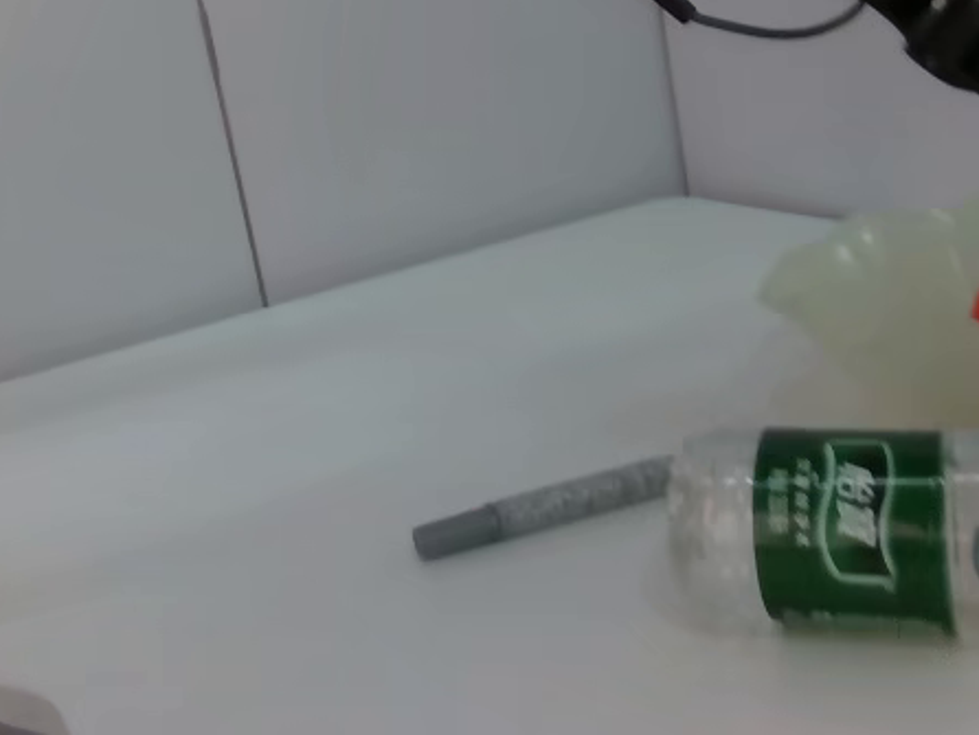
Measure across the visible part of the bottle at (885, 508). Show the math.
Physical span ≈ 5.8 cm
Edge pixels: (884, 631), (887, 434)
Span in the image = √((887 - 884)² + (631 - 434)²) = 197 px
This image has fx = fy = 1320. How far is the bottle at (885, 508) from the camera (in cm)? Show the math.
Depth = focal length · physical span / span in the image = 1320 · 5.8 / 197 = 38.9 cm
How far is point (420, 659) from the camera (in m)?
0.443
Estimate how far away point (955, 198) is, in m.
0.811
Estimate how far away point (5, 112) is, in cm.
88.2
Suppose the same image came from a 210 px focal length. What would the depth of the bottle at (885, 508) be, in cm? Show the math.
Depth = focal length · physical span / span in the image = 210 · 5.8 / 197 = 6.2 cm
